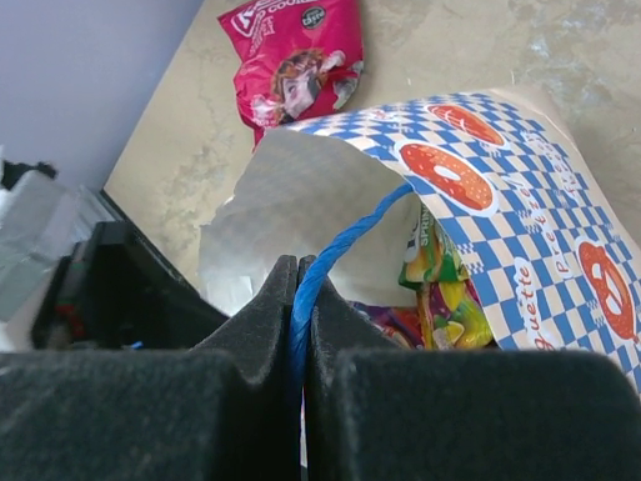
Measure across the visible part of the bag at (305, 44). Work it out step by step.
True size ≈ 15.8 cm
Endpoints: (238, 71), (359, 24)
Size in the image = √((359 - 238)² + (71 - 24)²) = 130 px
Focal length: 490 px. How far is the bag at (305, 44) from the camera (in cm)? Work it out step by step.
Distance from the camera = focal length · true size / size in the image = 490 · 15.8 / 130 = 59.6 cm
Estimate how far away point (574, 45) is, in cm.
47.4
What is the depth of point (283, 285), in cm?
11.5
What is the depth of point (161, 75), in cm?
84.9
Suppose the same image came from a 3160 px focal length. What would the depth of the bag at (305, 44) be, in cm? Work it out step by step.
Distance from the camera = focal length · true size / size in the image = 3160 · 15.8 / 130 = 384.1 cm
